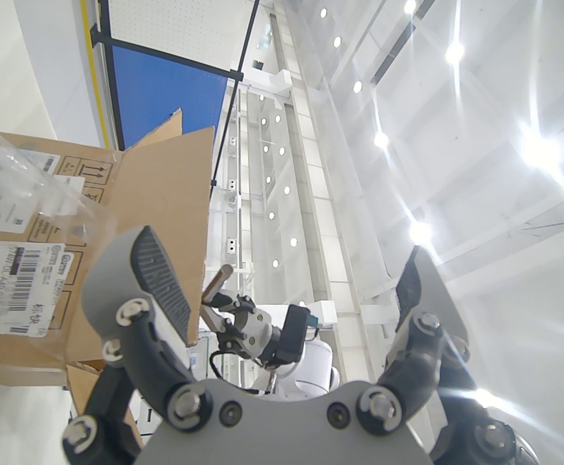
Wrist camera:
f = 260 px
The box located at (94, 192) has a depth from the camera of twenty-six centimetres.
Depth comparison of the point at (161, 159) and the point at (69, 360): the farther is the point at (161, 159).
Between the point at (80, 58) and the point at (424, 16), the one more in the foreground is the point at (80, 58).
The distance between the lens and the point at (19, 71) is thirty-one centimetres.
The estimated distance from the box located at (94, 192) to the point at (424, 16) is five hundred eighty-three centimetres.
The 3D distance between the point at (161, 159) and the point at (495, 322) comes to four hundred thirty-one centimetres.
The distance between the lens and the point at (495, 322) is three hundred eighteen centimetres.
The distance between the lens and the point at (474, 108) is three hundred forty-eight centimetres.
